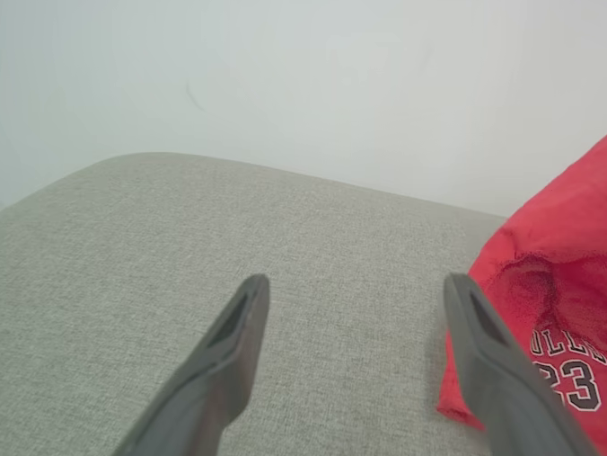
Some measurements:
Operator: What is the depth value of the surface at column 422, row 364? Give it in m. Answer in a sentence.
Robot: Along the camera's viewing axis, the surface at column 422, row 364 is 0.238 m out.
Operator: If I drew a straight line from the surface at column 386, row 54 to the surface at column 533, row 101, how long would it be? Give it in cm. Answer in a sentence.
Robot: In the real scene, the surface at column 386, row 54 and the surface at column 533, row 101 are separated by 20.6 cm, point to point.
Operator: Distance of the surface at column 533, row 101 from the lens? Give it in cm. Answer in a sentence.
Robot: The surface at column 533, row 101 has a depth from the camera of 56.3 cm.
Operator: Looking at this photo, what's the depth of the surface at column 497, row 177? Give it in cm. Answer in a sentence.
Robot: Seen from the camera, the surface at column 497, row 177 lies at a depth of 61.1 cm.
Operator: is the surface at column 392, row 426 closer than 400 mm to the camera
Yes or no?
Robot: Yes.
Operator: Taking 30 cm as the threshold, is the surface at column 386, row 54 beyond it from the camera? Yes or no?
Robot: Yes.
